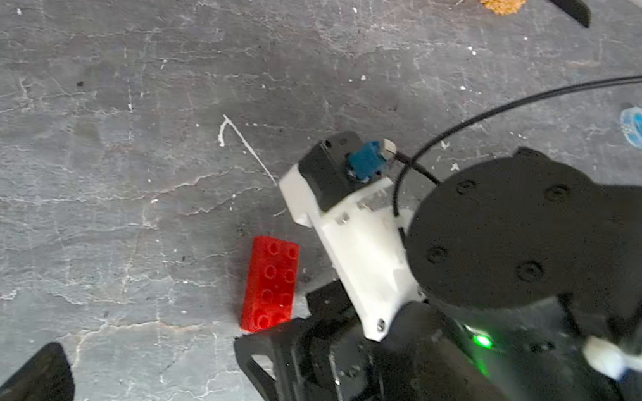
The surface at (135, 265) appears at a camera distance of 28.7 centimeters.
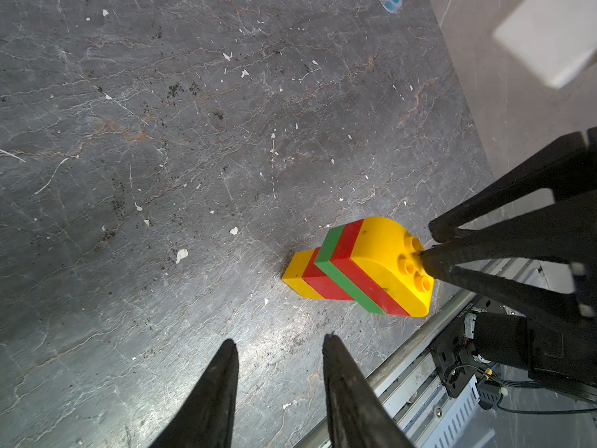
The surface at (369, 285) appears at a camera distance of 17.4 centimeters.
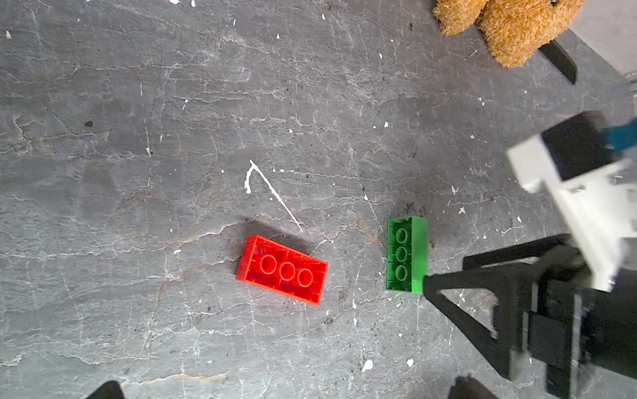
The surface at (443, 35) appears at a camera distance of 42.0 centimeters.
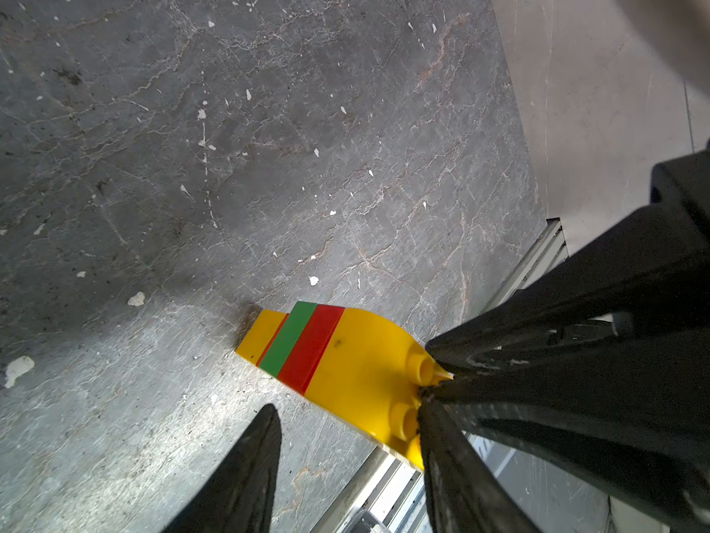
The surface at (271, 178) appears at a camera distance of 21.4 centimeters.
